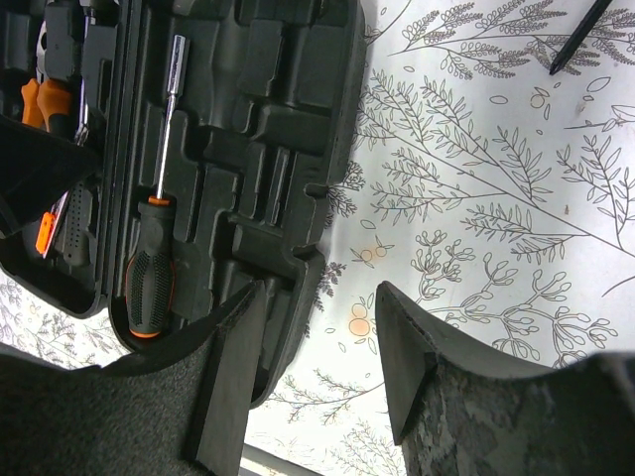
**Question:** From the camera's view, which side of the metal shaft at column 180, row 47, right or left, is farther from the gripper?
**Answer:** left

**Question:** Would the screwdriver at column 151, row 268 appear on the right or left if this photo were shown unmirrored?
**Answer:** left

